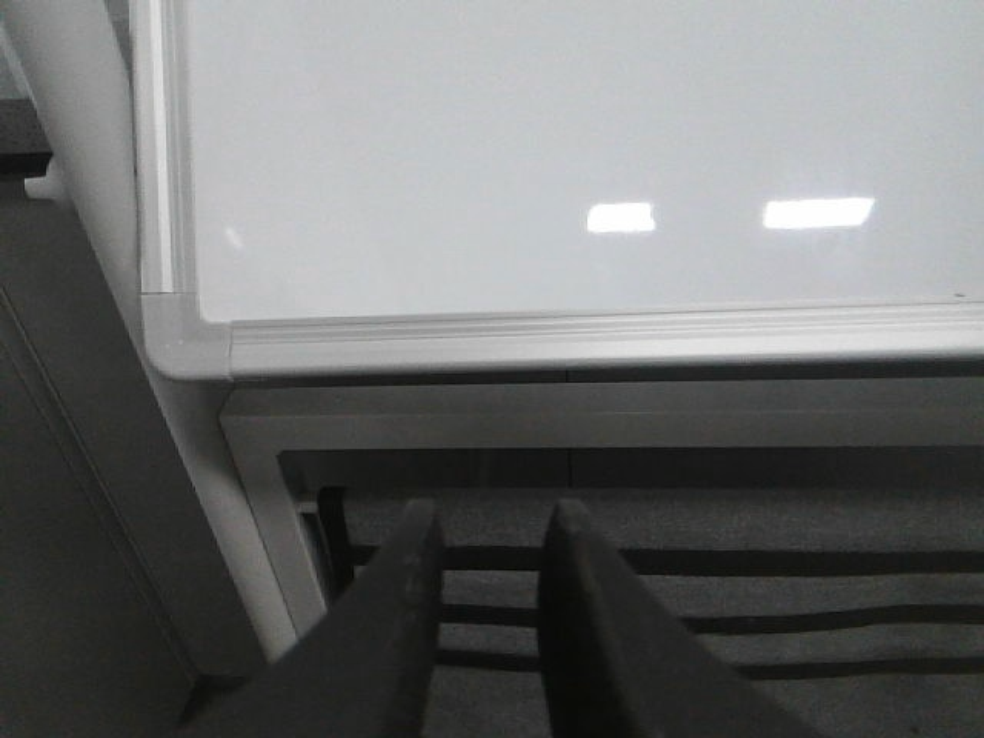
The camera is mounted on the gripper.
Shift the hand to face the white tray at (374, 177): how much over and up or down? Answer in a sentence.
The lateral and vertical move bringing the gripper in line with the white tray at (374, 177) is 3.8 cm left and 3.3 cm up.
Given the gripper's current pointing direction, how far ahead of the fingertips is the white tray at (374, 177)? Answer in a sentence.
Looking down the gripper's axis, the fingertips are behind the white tray at (374, 177) by 16.3 cm.
